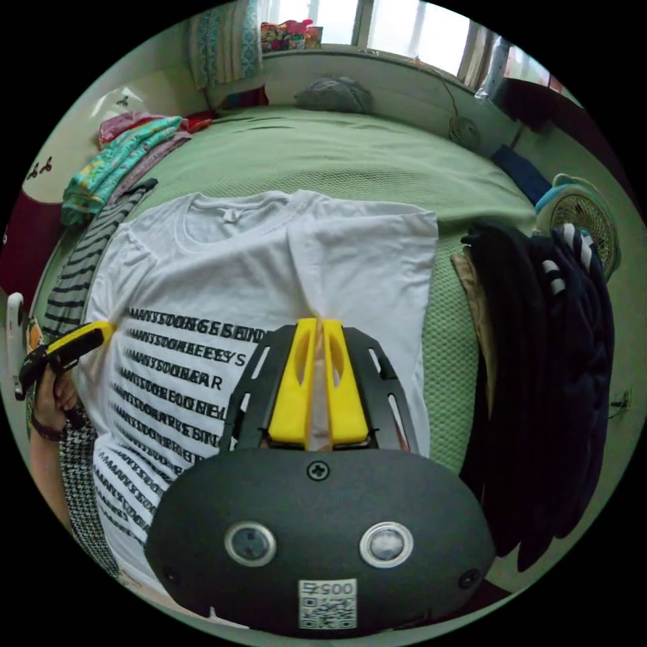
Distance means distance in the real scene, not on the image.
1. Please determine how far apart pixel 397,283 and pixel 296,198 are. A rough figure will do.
In the real scene, pixel 397,283 and pixel 296,198 are separated by 0.18 metres, point to point.
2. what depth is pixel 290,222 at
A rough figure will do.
The depth at pixel 290,222 is 0.21 metres.
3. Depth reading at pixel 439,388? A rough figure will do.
From the viewpoint of this photo, pixel 439,388 is 0.15 metres away.
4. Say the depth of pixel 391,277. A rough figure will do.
The depth of pixel 391,277 is 0.18 metres.
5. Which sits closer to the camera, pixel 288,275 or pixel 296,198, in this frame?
Between pixel 296,198 and pixel 288,275, the nearer to the camera turns out to be pixel 288,275.
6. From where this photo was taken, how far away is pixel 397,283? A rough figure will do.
The depth at pixel 397,283 is 0.18 metres.
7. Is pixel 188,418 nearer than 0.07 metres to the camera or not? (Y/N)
N.
